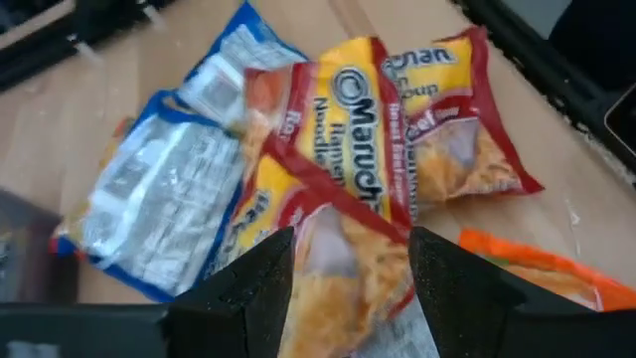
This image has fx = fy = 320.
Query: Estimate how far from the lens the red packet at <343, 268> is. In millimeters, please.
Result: Depth: 132 millimeters.
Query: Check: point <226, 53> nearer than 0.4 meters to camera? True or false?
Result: true
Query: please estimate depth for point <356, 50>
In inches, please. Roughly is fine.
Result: The camera is 7 inches from point <356, 50>.
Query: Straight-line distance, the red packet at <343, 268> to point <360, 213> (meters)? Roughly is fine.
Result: That's roughly 0.03 meters.
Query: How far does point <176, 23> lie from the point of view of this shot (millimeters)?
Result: Roughly 408 millimeters from the viewpoint.
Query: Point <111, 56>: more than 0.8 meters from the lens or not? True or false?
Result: false
